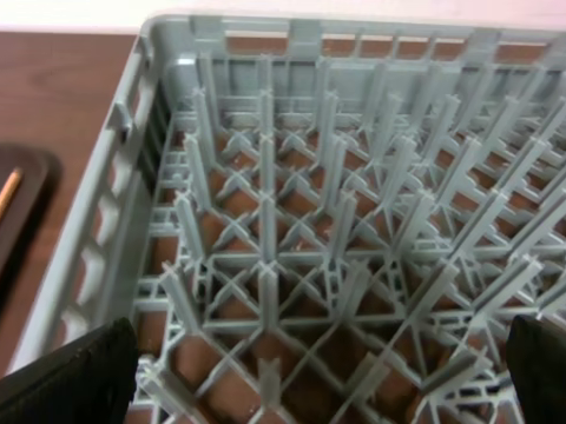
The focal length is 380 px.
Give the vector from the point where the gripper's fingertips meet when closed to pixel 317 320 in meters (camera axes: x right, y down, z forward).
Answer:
(0.018, 0.044, 0.179)

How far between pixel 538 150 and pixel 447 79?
15.7 cm

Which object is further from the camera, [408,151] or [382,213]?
[382,213]

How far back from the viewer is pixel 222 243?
12.37 inches

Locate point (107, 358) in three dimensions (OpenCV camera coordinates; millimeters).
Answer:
(-40, 34, 92)

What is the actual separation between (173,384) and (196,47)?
31.0 cm

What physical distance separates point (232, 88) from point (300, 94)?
2.91 inches

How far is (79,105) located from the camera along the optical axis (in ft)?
1.43

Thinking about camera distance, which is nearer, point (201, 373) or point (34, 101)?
point (201, 373)

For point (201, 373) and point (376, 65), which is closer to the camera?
point (201, 373)

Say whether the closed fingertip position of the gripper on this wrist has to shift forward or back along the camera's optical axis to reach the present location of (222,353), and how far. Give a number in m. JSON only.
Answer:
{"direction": "forward", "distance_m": 0.163}

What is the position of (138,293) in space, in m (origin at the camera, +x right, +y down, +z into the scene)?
(-0.105, 0.060, 0.290)

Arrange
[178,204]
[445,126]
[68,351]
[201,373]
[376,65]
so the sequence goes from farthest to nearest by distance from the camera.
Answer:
1. [376,65]
2. [445,126]
3. [201,373]
4. [178,204]
5. [68,351]

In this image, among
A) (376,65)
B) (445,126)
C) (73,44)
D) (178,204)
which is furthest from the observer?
(73,44)

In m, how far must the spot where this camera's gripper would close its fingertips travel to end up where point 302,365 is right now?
0.17

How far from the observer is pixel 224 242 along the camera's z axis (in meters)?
0.32

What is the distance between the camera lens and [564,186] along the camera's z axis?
33.2cm

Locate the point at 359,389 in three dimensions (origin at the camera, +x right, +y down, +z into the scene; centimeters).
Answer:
(4.7, 10.8, 23.0)

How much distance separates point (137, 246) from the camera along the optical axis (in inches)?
11.59

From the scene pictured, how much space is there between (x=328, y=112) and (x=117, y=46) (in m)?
0.33

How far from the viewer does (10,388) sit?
0.223ft

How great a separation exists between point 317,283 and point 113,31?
1.464ft

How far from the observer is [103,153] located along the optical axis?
254 millimetres

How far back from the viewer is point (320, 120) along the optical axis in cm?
39.9

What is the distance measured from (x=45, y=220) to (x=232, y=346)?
0.662 feet

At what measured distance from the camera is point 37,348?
0.592 feet

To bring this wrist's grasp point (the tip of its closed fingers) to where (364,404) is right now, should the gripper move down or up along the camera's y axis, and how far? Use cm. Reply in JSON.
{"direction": "down", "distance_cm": 9.0}
